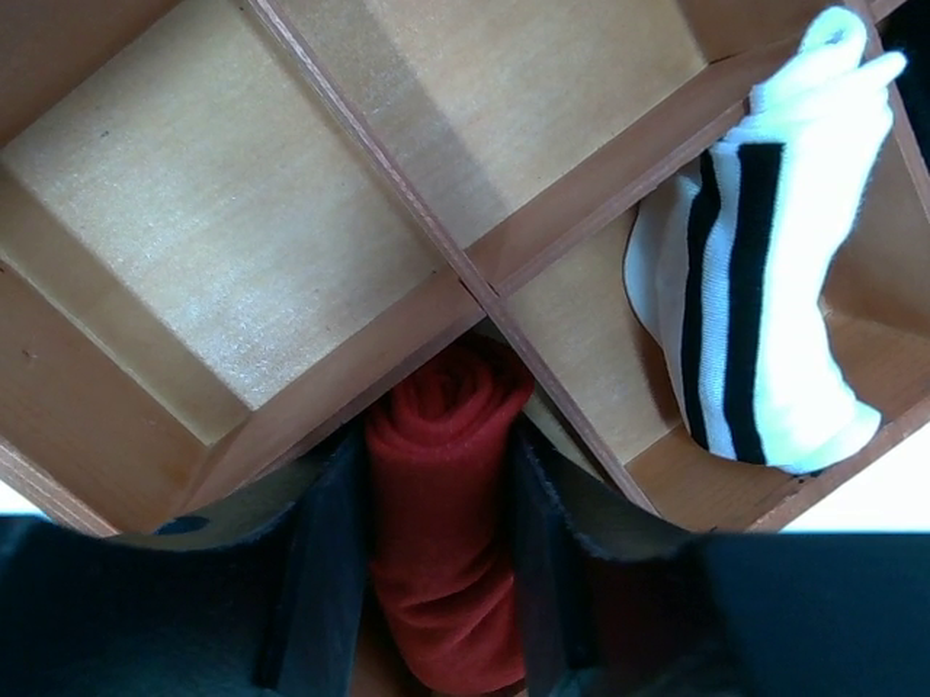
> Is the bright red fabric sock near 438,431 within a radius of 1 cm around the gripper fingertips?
nope
